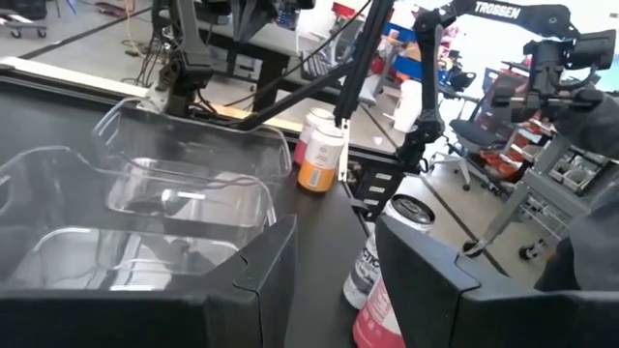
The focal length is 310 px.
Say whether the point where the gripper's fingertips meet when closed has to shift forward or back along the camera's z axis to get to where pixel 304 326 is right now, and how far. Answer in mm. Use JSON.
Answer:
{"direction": "forward", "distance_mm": 280}

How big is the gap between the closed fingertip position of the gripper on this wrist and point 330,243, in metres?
0.452

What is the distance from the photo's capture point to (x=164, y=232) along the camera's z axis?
1.460ft

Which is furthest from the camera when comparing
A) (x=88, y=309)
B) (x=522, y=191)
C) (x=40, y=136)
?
(x=522, y=191)

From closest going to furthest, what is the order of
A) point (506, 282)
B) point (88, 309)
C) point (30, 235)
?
point (88, 309), point (506, 282), point (30, 235)

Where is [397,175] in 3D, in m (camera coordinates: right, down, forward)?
(0.242, -0.004, 0.885)

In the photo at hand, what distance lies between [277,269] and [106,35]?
5207mm

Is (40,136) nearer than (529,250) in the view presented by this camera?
Yes

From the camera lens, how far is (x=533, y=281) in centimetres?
215.8

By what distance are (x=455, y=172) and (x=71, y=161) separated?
3862 millimetres

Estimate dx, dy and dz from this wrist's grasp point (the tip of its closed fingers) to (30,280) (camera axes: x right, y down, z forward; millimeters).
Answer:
(-306, 90, 216)

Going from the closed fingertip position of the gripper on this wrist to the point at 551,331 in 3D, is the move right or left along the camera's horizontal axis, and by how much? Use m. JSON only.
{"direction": "right", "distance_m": 0.021}

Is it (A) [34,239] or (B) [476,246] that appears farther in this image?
(B) [476,246]

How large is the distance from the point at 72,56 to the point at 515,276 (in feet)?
14.481

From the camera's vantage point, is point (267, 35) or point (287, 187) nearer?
point (287, 187)

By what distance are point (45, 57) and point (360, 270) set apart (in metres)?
3.811

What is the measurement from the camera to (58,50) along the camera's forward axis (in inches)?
124.05

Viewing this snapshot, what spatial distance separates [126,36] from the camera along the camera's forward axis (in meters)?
4.233

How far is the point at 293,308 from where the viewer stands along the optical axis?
40.7cm

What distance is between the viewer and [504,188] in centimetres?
335.6

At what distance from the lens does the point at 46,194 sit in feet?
1.154

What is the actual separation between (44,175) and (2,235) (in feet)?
0.225

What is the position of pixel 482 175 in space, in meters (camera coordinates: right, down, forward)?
(1.912, -0.016, 3.507)

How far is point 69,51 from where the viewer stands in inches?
126.67

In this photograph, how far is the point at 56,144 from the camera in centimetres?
53.7

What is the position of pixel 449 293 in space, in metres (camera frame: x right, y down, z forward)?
(0.028, 0.024, 0.064)

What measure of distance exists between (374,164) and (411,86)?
3576mm
